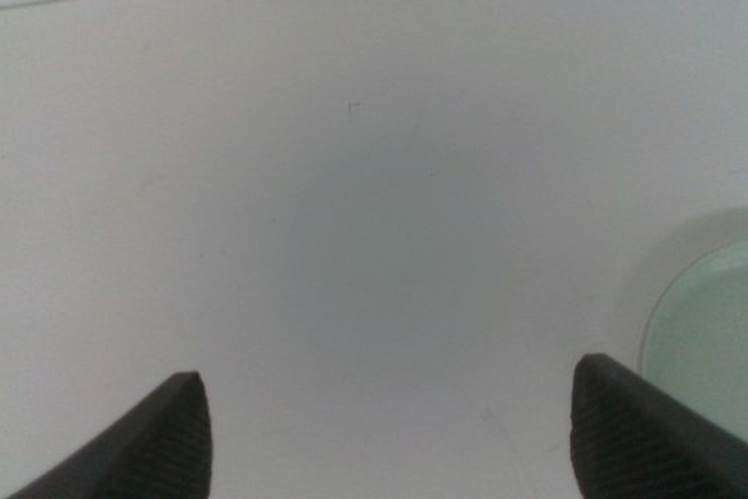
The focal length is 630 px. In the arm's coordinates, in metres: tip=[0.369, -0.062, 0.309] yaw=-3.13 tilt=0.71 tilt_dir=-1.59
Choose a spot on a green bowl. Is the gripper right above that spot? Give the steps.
Green bowl: at (747, 345)
Where the gripper would land: (385, 444)
Error right in the picture ≈ 0.229 m
Error up in the picture ≈ 0.048 m
Picture right, in the arm's axes = (cos(yaw), sin(yaw)) = (cos(-3.13), sin(-3.13)) = (-1.000, -0.012)
Picture up, in the arm's axes = (-sin(yaw), cos(yaw)) = (0.012, -1.000)
Move = error right · picture right + error up · picture up = 0.229 · (-1.000, -0.012) + 0.048 · (0.012, -1.000) = (-0.228, -0.051) m
New position = tip + move = (0.369, -0.062) + (-0.228, -0.051) = (0.141, -0.113) m
Length of the move = √((-0.228)² + (-0.051)²) = 0.234 m
Lined up (within 0.02 m)? 0.234 ≥ 0.02, so no
